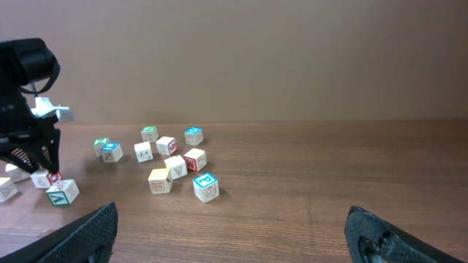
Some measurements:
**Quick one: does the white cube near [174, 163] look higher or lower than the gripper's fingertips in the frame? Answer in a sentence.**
In the frame, the white cube near [174, 163] appears higher than the gripper's fingertips.

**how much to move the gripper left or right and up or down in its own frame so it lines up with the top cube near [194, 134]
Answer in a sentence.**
The sideways and vertical offset from the gripper's axis to the top cube near [194, 134] is 86 mm to the left and 154 mm down.

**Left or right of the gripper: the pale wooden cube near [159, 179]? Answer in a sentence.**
Measured against the claw, the pale wooden cube near [159, 179] lies left.

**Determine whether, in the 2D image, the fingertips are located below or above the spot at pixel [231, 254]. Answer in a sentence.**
In the 2D image, the fingertips are above the spot at pixel [231, 254].

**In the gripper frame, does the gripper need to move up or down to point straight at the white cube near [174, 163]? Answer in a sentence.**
For pointing at the white cube near [174, 163], the required vertical shift in the end effector's frame is down.

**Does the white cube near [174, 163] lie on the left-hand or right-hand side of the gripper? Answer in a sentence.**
The lateral correction needed for the white cube near [174, 163] is to the left.

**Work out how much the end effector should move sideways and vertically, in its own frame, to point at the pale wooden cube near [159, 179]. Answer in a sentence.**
The sideways and vertical offset from the gripper's axis to the pale wooden cube near [159, 179] is 119 mm to the left and 161 mm down.

